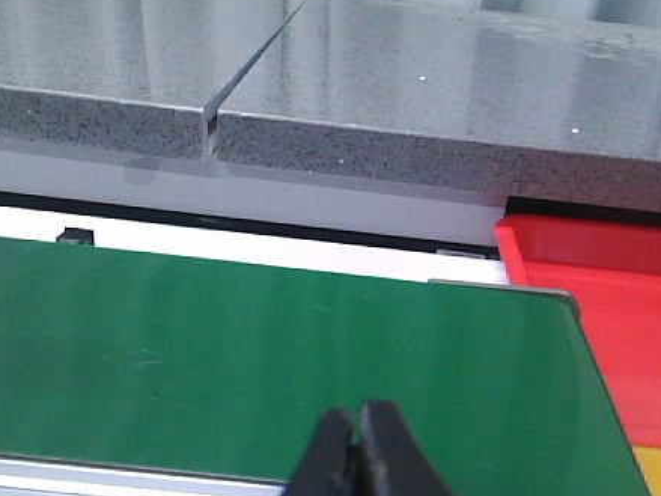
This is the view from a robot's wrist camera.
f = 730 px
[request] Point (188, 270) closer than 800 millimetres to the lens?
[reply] Yep
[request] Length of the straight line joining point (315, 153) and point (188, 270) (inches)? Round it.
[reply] About 7 inches
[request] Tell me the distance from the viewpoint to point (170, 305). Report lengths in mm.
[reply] About 334 millimetres
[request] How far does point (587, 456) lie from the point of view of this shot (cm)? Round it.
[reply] About 26 centimetres
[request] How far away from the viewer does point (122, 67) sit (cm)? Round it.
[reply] About 58 centimetres
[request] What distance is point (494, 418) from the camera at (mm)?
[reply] About 278 millimetres
